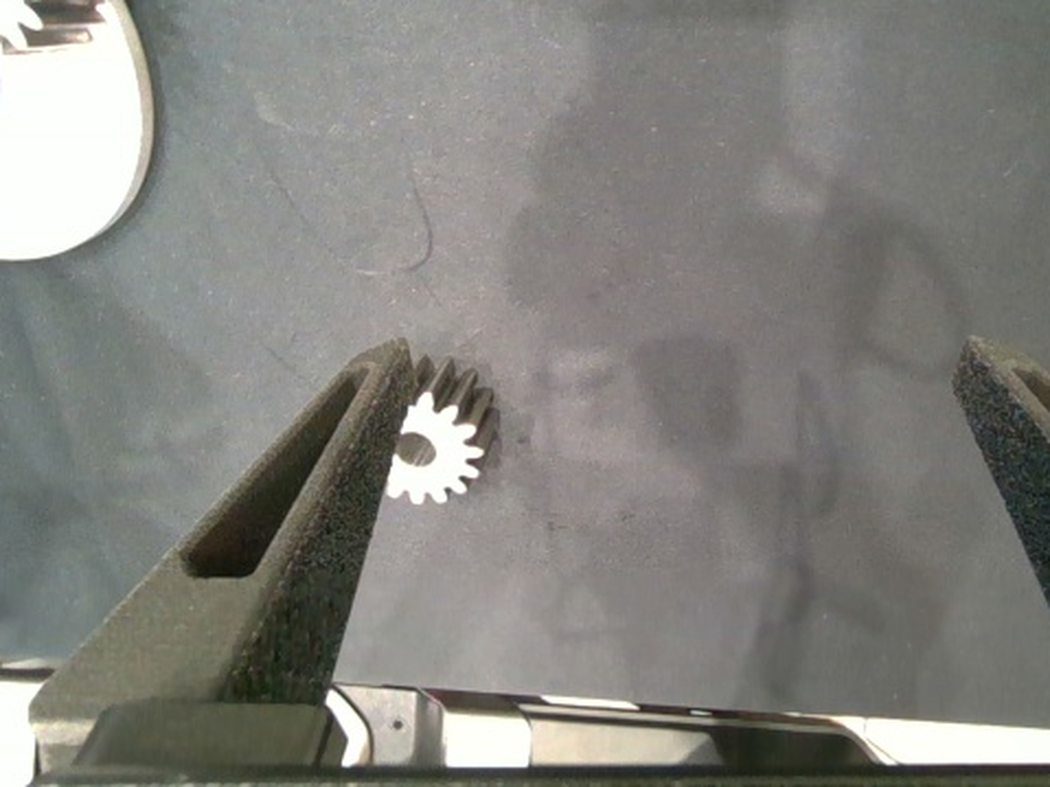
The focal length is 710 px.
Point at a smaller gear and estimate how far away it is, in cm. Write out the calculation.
Location: (450, 417)
Opposite edges: (430, 496), (463, 373)
Size in the image = sqrt((463 - 430)**2 + (496 - 373)**2) = 127 px
Real size ~ 4.8 cm
Depth = focal length * real size / size in the image = 710 * 4.8 / 127 = 26.8 cm
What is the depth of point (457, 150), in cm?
24.0
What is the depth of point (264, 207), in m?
0.25
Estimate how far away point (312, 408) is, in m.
0.10
